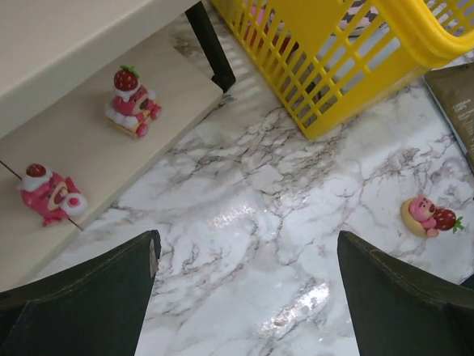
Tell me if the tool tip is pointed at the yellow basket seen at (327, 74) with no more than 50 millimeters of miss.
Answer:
no
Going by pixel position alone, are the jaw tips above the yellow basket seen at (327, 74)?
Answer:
no
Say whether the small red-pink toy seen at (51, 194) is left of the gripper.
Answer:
yes
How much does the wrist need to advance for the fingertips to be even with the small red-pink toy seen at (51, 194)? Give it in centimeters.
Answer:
about 9.3 centimeters
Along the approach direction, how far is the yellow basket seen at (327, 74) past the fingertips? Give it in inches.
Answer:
about 9.3 inches
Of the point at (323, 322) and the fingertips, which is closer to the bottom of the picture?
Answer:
the point at (323, 322)
